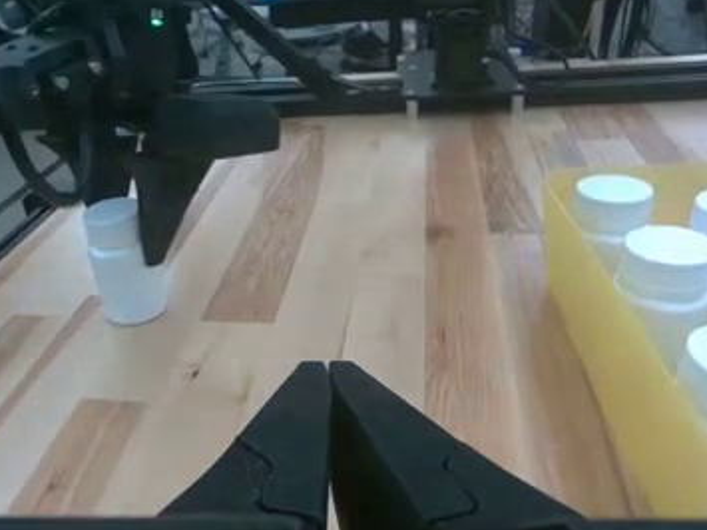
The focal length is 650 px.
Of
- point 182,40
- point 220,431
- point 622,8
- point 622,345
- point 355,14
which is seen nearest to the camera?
point 622,345

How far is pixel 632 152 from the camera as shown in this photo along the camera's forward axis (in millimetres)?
586

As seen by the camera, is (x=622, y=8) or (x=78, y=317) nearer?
(x=78, y=317)

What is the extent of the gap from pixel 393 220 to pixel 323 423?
0.42m

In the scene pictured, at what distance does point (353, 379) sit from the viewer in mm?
98

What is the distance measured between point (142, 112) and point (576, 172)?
0.789 ft

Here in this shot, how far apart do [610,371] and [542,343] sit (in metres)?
0.06

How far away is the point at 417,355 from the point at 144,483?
15.4cm

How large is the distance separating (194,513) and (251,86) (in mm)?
752

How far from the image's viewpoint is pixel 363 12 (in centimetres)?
118.4

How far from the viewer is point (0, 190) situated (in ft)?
8.72

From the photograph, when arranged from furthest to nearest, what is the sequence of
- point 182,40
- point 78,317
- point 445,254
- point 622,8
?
point 622,8
point 445,254
point 78,317
point 182,40

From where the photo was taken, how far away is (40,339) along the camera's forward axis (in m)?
0.37

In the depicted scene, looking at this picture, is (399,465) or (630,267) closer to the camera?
(399,465)

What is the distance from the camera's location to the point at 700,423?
0.687 ft

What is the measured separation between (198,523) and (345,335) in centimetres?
33.5

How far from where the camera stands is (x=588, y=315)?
323mm

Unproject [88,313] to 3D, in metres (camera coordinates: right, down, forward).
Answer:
(-0.171, 0.031, 0.398)

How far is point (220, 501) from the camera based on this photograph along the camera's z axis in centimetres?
6.0

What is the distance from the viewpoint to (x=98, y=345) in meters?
0.37

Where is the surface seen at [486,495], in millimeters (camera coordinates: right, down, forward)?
(13, 22, 64)

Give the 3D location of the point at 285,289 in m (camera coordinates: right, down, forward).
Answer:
(-0.045, 0.016, 0.413)

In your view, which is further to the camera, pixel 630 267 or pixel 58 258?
pixel 58 258
